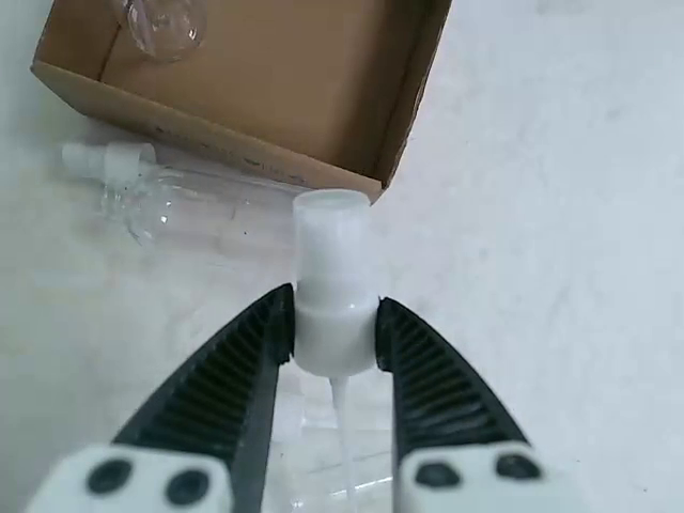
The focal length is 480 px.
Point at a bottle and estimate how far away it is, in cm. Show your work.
Position in the image: (219, 219)
Endpoints: (162, 250), (185, 170)
Size in the image = sqrt((185 - 162)^2 + (250 - 170)^2) = 83 px
True size: about 4.6 cm
Distance = focal length * true size / size in the image = 480 * 4.6 / 83 = 26.6 cm
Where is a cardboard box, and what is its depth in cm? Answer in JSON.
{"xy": [300, 91], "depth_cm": 28.3}
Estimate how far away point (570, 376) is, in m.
0.293
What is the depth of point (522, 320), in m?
0.293
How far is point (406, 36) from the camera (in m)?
0.301
